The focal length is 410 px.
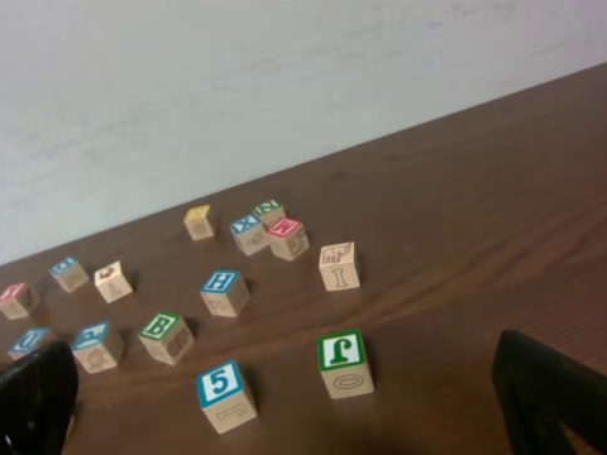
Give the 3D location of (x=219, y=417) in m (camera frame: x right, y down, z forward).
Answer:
(-0.056, 0.127, 0.269)

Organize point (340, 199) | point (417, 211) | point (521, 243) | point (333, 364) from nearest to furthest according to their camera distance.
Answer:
1. point (333, 364)
2. point (521, 243)
3. point (417, 211)
4. point (340, 199)

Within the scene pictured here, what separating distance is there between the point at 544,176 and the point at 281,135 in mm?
337

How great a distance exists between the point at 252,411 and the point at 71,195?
0.475m

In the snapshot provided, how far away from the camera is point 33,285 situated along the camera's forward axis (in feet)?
1.754

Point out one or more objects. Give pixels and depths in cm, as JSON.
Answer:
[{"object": "green block", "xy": [344, 362], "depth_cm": 26.4}]

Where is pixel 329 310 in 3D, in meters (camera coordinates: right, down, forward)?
(0.021, 0.070, 0.350)

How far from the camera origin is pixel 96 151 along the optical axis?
56.6 centimetres

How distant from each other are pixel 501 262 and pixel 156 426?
0.299m

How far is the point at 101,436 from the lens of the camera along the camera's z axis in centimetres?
30.0

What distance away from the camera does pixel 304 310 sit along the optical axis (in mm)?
358

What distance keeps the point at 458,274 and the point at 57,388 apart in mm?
319

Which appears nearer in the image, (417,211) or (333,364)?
(333,364)

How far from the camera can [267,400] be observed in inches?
11.42

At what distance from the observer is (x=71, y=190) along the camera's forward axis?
58.6cm

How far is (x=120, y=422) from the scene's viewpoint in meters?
0.306

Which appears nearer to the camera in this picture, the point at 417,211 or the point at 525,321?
the point at 525,321

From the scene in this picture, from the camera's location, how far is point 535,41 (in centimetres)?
60.2
